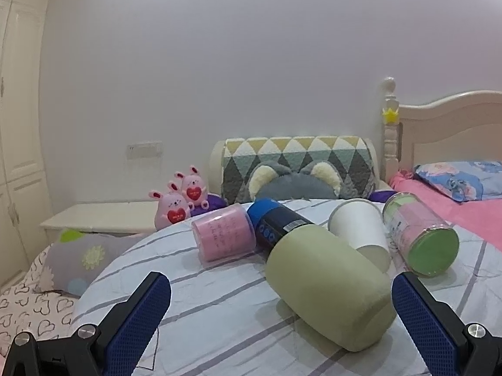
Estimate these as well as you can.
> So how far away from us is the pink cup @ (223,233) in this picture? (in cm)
32.3 cm
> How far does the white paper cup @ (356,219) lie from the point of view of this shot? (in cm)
29.6 cm
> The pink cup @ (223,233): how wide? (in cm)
7.2 cm
